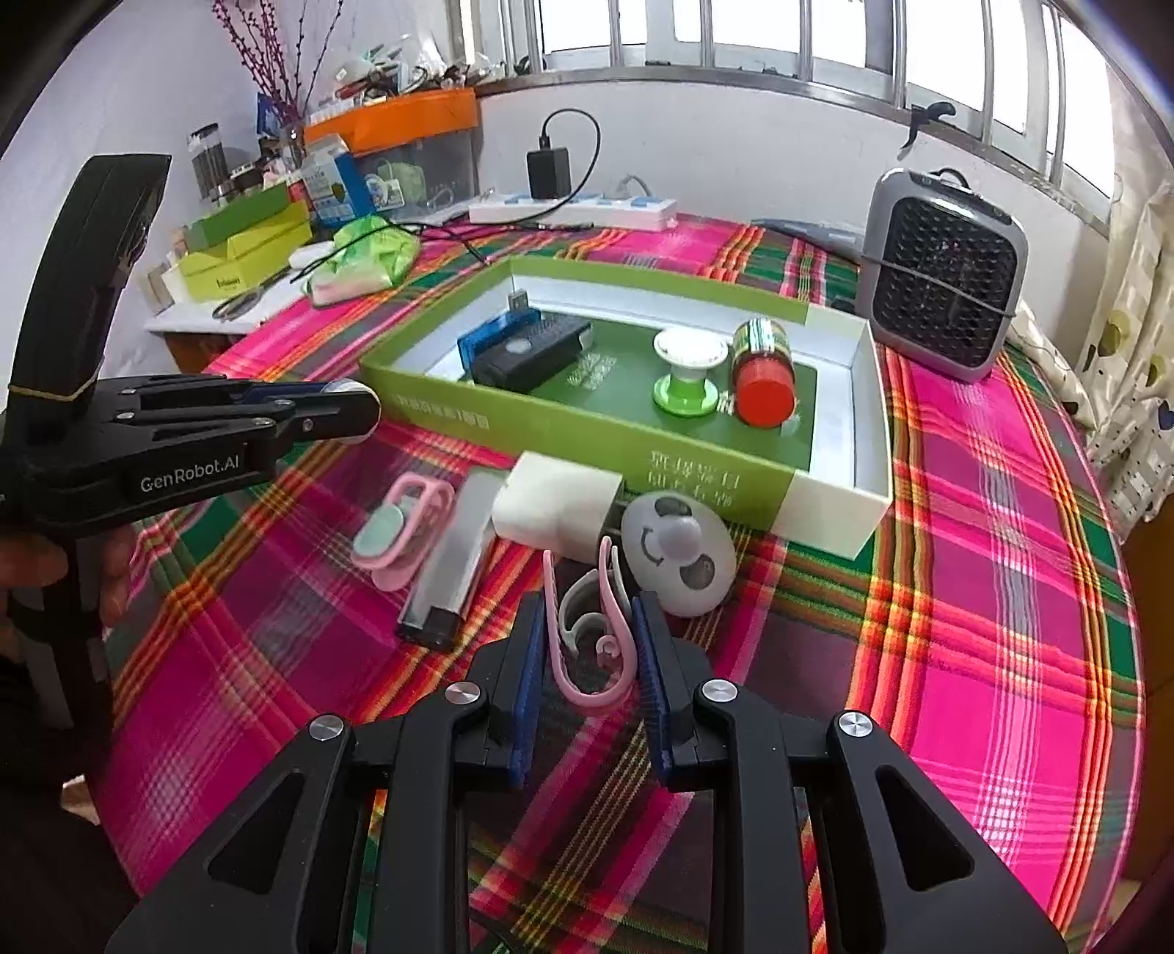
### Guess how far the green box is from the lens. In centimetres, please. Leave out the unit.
16.8

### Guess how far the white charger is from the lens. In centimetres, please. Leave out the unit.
15.2

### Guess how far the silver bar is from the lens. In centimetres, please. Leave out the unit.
15.1

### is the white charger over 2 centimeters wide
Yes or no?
yes

